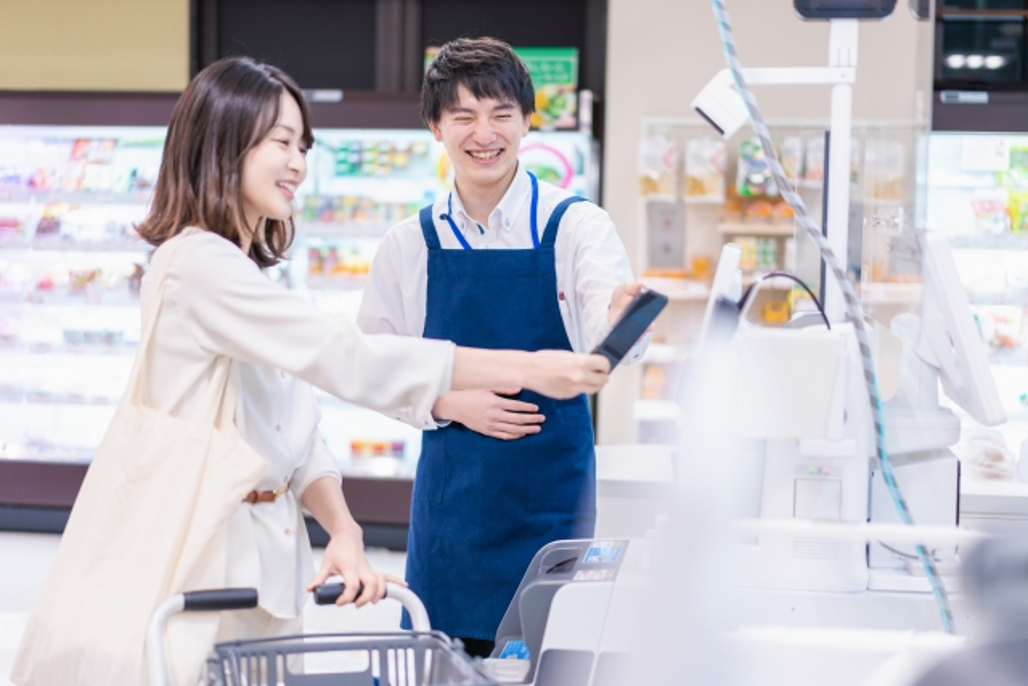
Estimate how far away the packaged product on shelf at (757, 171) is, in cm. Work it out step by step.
Endpoints: (749, 139), (768, 196)
Physical span ≈ 27.3 cm
Apparent span = √((768 − 749)² + (196 − 139)²) = 60 px
Focal length ≈ 1100 px
Depth = focal length × physical span / apparent span = 1100 × 27.3 / 60 = 500.5 cm
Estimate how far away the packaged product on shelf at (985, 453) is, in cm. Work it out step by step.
Endpoints: (962, 457), (1015, 457)
Physical span ≈ 13.6 cm
Apparent span = 1015 − 962 = 53 px
Depth = focal length × physical span / apparent span = 1100 × 13.6 / 53 = 282.3 cm
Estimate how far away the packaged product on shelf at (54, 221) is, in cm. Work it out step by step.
Endpoints: (58, 203), (45, 236)
Physical span ≈ 17.0 cm
Apparent span = √((58 − 45)² + (236 − 203)²) = 35 px
Depth = focal length × physical span / apparent span = 1100 × 17.0 / 35 = 534.3 cm
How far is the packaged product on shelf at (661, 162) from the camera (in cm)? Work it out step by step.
Endpoints: (658, 136), (658, 195)
Physical span ≈ 27.3 cm
Apparent span = 195 − 136 = 59 px
Depth = focal length × physical span / apparent span = 1100 × 27.3 / 59 = 509.0 cm
